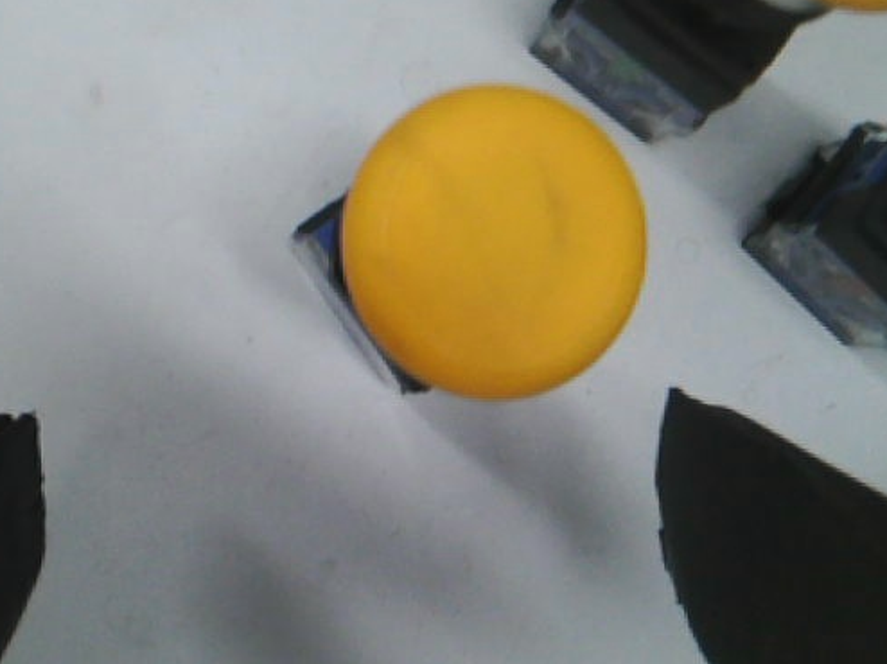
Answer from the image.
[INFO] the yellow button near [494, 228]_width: 37 mm
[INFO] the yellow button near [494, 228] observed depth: 107 mm
